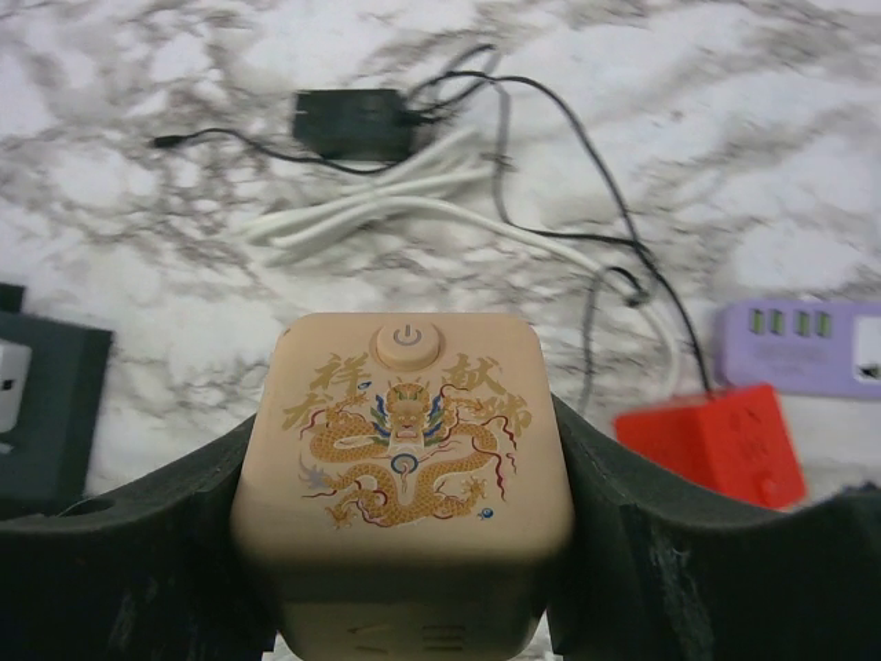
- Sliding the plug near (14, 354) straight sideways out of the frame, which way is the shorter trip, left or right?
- left
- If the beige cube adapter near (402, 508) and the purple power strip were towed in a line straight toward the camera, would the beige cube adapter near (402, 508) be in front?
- yes
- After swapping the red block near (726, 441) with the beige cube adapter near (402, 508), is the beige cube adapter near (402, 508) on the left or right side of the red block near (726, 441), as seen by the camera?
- right
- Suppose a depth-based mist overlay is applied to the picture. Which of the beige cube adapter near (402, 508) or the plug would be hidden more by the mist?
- the plug
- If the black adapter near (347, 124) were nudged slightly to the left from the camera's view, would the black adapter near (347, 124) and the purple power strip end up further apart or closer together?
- further apart
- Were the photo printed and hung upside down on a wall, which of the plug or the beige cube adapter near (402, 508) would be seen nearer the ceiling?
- the beige cube adapter
